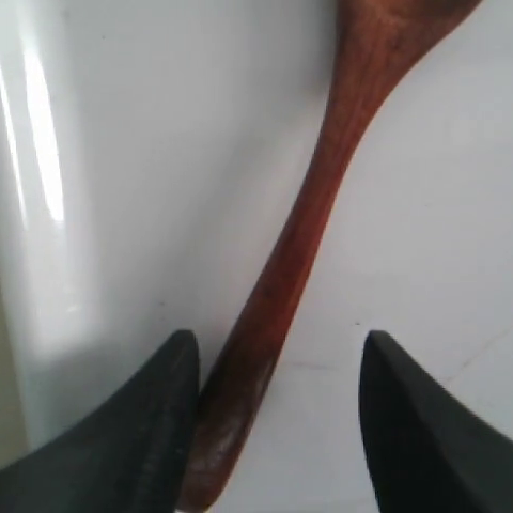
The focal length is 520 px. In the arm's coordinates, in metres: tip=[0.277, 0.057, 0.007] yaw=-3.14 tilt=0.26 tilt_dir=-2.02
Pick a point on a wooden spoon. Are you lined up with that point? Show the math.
Wooden spoon: pixel (299, 258)
Going straight down, the gripper lands at: (275, 347)
Gap right in the picture: about 0.003 m
Gap up in the picture: about 0.026 m
Picture right, in the arm's axes = (cos(yaw), sin(yaw)) = (cos(-3.14), sin(-3.14)) = (-1.000, -0.002)
Picture up, in the arm's axes = (-sin(yaw), cos(yaw)) = (0.002, -1.000)
Move = gap right * picture right + gap up * picture up = 0.003 * (-1.000, -0.002) + 0.026 * (0.002, -1.000) = (-0.003, -0.026) m
Target = tip + move = (0.277, 0.057) + (-0.003, -0.026) = (0.274, 0.031) m
Distance to move = sqrt((-0.003)^2 + (-0.026)^2) = 0.026 m
Lined up (within 0.02 m)? 0.026 >= 0.02, so no
